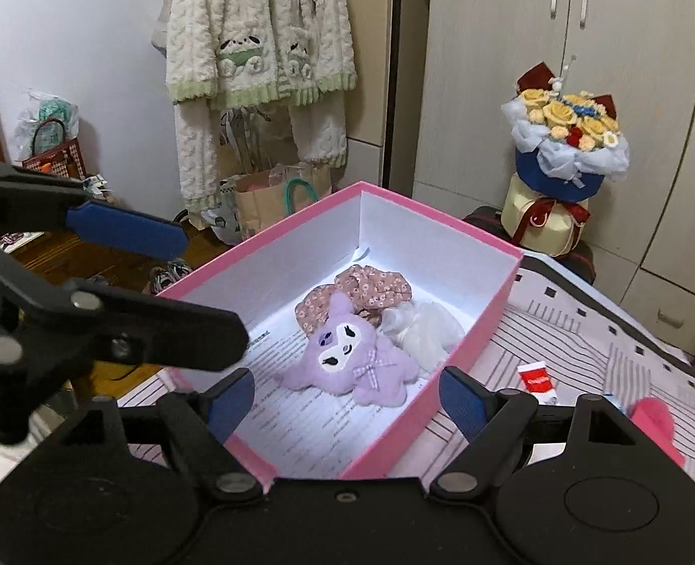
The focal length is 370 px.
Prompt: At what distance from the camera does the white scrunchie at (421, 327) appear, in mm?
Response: 356 mm

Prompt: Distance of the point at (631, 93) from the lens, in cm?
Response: 59.9 cm

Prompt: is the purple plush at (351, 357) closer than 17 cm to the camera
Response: no

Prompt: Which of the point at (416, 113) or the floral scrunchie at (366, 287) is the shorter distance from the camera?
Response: the floral scrunchie at (366, 287)

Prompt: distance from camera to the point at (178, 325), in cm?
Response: 8.9 cm

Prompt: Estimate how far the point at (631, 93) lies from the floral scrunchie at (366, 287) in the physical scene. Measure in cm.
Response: 81.6 cm

